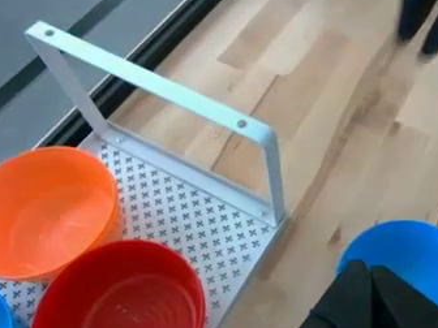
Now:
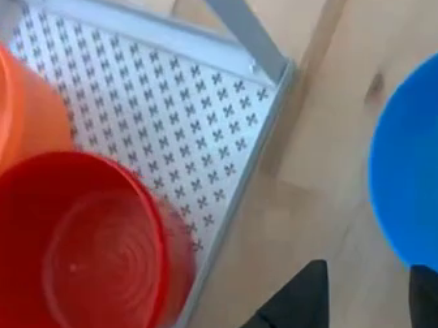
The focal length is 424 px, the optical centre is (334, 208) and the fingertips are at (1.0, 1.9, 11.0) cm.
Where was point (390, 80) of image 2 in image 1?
[345, 234]
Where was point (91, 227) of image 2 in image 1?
[129, 296]
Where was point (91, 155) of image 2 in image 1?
[165, 248]
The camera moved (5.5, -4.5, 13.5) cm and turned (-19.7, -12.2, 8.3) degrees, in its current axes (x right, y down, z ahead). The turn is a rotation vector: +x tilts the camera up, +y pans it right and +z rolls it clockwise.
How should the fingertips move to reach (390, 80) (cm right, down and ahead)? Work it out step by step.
Match in image 1: (345, 234)
Lens distortion: small
With the camera's turn undone = (345, 234) rotated by (19.7, 12.2, -8.3) degrees = (433, 74)
Shift in x = 433 − 390 = 43 px
Pixels from centre = 433 − 334 = 99 px
Depth = (focal length × move right − pixels from centre × move ahead) ÷ shift = (424 × 5.5 − 99 × 13.5) ÷ 43 = (2332 − 1336.5) ÷ 43 = 995.5 ÷ 43 = 23.2 cm
Right of the camera = (x − centre x) × depth ÷ focal length = (390 − 334) × 23.2 ÷ 424 = 3.1 cm
Down from the camera = (y − centre y) × depth ÷ focal length = (80 − 208) × 23.2 ÷ 424 = -7.0 cm
Offset = (right, down, depth) − fingertips = (3.1, -7.0, 23.2) − (1.0, 1.9, 11.0) = (2.1, -8.9, 12.2) cm
Is that point where the fingertips would close? no
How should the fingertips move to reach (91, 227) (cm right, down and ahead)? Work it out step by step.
Match in image 1: (129, 296)
Lens distortion: small
With the camera's turn undone = (129, 296) rotated by (19.7, 12.2, -8.3) degrees = (238, 168)
Shift in x = 238 − 91 = 147 px
Pixels from centre = 238 − 334 = -96 px
Depth = (focal length × move right − pixels from centre × move ahead) ÷ shift = (424 × 5.5 − (-96) × 13.5) ÷ 147 = (2332 − (-1296)) ÷ 147 = 3628 ÷ 147 = 24.7 cm
Right of the camera = (x − centre x) × depth ÷ focal length = (91 − 334) × 24.7 ÷ 424 = -14.2 cm
Down from the camera = (y − centre y) × depth ÷ focal length = (227 − 208) × 24.7 ÷ 424 = 1.1 cm
Offset = (right, down, depth) − fingertips = (-14.2, 1.1, 24.7) − (1.0, 1.9, 11.0) = (-15.2, -0.8, 13.7) cm
Is that point where the fingertips would close? no
